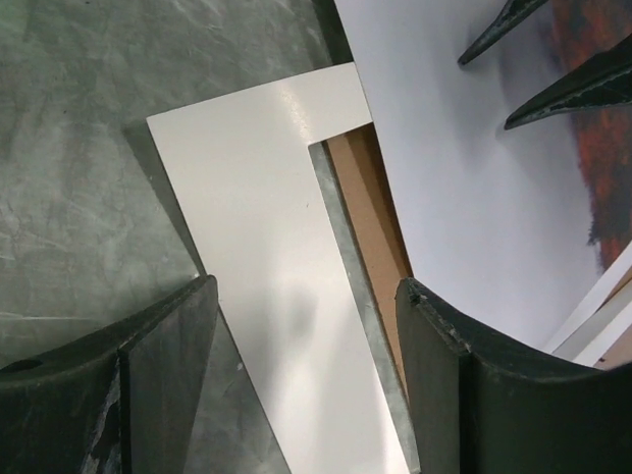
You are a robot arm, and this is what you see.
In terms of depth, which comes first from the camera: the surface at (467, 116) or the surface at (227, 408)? The surface at (227, 408)
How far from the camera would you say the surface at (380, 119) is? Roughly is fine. Approximately 20 centimeters
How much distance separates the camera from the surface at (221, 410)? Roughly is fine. Approximately 16 centimeters
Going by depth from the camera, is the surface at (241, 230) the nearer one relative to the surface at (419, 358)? No
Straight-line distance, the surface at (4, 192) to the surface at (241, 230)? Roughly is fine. Approximately 7 centimeters
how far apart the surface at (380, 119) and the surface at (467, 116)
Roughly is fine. Approximately 7 centimeters
